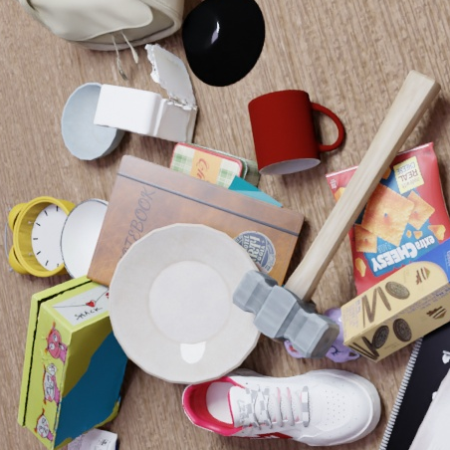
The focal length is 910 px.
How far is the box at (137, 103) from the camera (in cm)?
116.4
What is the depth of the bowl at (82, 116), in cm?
126.4
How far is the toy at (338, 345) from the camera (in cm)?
105.3
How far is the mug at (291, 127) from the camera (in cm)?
106.5
